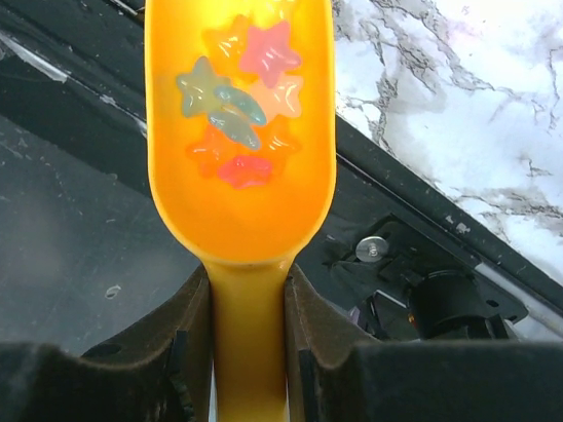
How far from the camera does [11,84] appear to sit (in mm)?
293

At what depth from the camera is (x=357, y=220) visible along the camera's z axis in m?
0.363

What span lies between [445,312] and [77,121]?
33.8 cm

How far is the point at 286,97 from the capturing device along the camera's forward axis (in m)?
0.133

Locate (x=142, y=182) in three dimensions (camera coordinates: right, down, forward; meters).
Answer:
(-0.119, -0.024, 0.340)

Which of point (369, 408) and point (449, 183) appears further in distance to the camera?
point (449, 183)

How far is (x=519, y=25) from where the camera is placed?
0.878ft

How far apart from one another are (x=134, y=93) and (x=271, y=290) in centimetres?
23.5

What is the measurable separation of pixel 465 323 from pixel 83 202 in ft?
1.103

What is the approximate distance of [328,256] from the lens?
0.383m

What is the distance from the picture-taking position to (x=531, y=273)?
39.6 cm

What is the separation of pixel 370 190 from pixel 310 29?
0.227 m

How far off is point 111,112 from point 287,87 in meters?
0.220

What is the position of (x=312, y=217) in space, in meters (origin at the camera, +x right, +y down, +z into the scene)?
(0.010, 0.002, 0.129)

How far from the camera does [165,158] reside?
128 mm

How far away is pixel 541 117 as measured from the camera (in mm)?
303

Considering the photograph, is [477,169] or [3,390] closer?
[3,390]

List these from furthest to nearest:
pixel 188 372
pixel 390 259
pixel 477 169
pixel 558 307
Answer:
pixel 558 307, pixel 390 259, pixel 477 169, pixel 188 372

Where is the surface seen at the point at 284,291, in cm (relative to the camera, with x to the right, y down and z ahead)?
(0.1, 2.4, 12.2)

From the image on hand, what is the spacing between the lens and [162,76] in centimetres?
12.7

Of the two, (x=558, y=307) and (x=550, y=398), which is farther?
(x=558, y=307)

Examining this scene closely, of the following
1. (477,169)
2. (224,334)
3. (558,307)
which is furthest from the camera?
(558,307)

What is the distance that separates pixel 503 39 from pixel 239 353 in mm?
271
